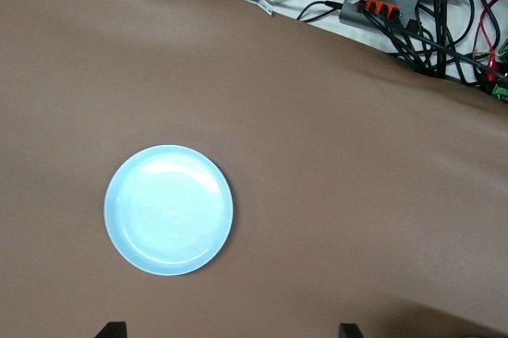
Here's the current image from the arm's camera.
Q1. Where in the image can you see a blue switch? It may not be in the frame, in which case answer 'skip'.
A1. skip

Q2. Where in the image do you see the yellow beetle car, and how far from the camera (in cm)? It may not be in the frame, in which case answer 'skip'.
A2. skip

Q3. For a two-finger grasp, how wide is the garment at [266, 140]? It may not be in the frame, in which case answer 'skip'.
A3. skip

